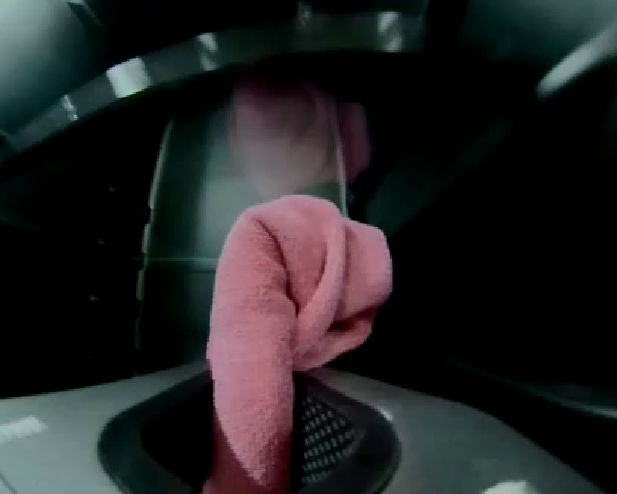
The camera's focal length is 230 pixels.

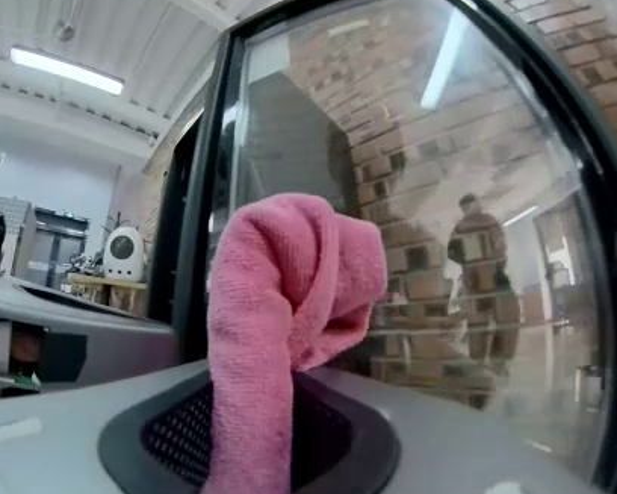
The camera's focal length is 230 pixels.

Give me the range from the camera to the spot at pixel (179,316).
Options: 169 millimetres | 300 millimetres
169 millimetres
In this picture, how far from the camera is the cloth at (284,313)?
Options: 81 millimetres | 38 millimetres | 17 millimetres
81 millimetres
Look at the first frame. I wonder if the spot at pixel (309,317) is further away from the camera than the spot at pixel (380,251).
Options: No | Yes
No
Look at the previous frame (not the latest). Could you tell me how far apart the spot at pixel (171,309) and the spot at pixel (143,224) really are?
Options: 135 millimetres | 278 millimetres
135 millimetres
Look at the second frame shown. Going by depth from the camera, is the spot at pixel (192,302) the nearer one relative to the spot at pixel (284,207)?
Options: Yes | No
No
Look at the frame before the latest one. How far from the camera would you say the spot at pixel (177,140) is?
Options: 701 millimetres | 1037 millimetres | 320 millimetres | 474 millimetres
320 millimetres
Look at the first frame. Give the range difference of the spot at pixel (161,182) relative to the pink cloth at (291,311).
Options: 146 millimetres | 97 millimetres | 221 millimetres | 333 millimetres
221 millimetres
